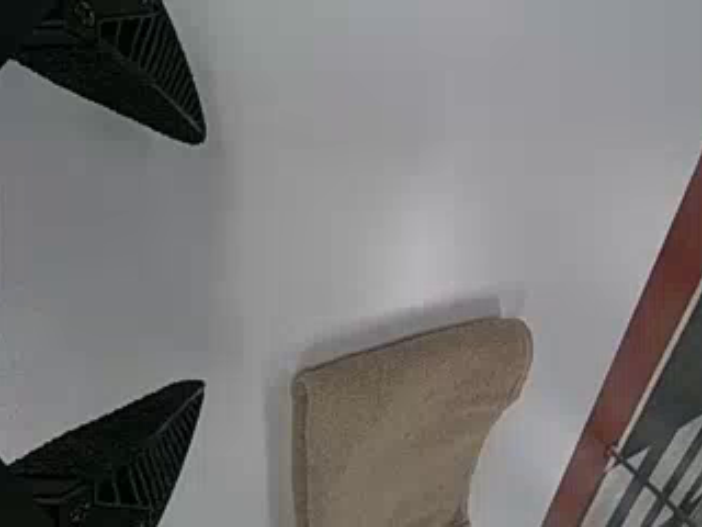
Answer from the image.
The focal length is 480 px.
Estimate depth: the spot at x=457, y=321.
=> The z-distance from the camera to the spot at x=457, y=321 is 0.342 m.
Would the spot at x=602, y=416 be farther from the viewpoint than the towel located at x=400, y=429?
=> yes
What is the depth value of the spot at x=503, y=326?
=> Seen from the camera, the spot at x=503, y=326 lies at a depth of 0.336 m.
